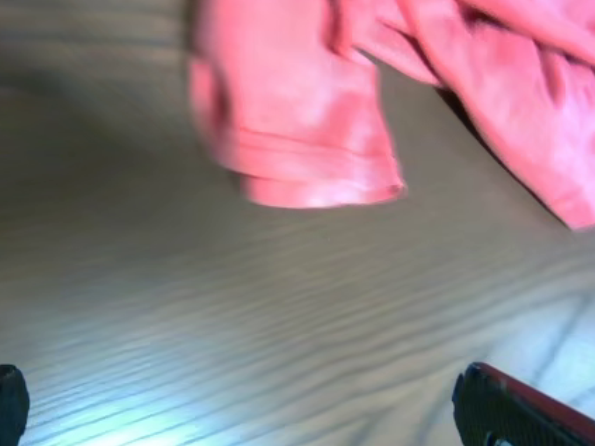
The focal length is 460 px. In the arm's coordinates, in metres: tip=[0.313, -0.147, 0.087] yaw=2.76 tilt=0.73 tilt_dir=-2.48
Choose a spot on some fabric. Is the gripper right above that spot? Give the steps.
Fabric: at (518, 39)
Where the gripper would land: (139, 344)
Gap right in the picture ≈ 0.197 m
Gap up in the picture ≈ 0.164 m
Picture right, in the arm's axes = (cos(yaw), sin(yaw)) = (cos(2.76), sin(2.76)) = (-0.928, 0.372)
Picture up, in the arm's axes = (-sin(yaw), cos(yaw)) = (-0.372, -0.928)
Move = gap right · picture right + gap up · picture up = 0.197 · (-0.928, 0.372) + 0.164 · (-0.372, -0.928) = (-0.244, -0.079) m
Goal = tip + move = (0.313, -0.147) + (-0.244, -0.079) = (0.069, -0.226) m
Length of the move = √((-0.244)² + (-0.079)²) = 0.256 m
Lined up (within 0.02 m)? 0.256 ≥ 0.02, so no
